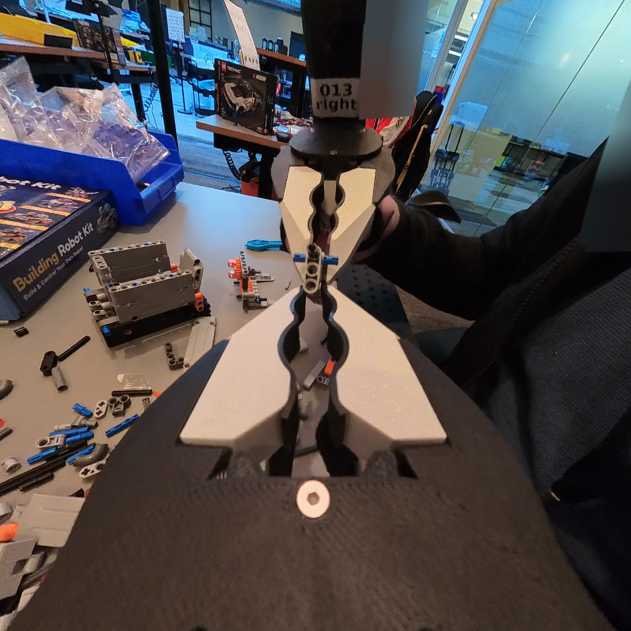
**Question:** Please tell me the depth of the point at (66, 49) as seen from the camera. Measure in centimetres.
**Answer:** 177.0 cm

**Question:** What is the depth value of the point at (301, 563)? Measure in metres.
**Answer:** 0.042 m

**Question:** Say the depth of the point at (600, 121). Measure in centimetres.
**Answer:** 164.5 cm

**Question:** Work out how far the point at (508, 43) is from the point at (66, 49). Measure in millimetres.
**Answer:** 3665 mm

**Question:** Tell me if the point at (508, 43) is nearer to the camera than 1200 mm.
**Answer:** no

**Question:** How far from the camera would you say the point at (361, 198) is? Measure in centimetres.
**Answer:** 17.4 cm

